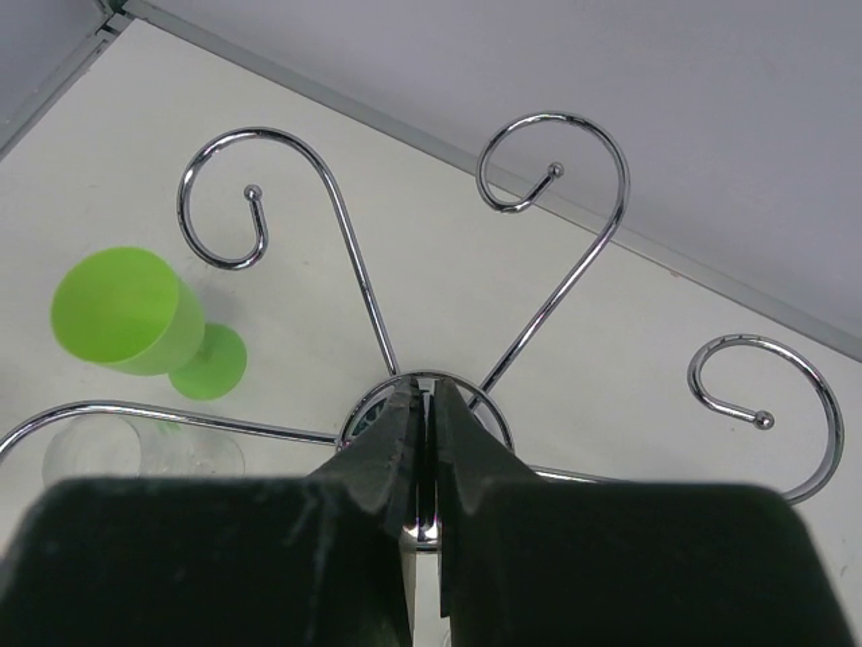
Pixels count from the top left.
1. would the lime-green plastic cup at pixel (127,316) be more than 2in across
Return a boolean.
True
